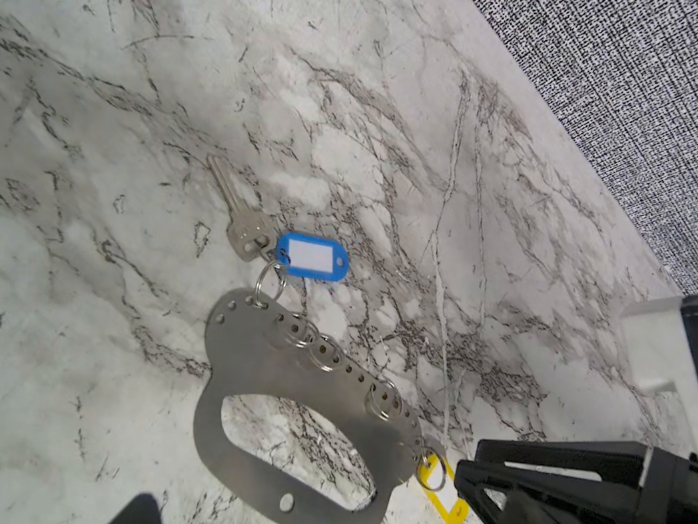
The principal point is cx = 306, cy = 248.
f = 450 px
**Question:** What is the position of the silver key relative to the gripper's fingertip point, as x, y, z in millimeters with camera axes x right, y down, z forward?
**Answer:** (-38, -67, 140)

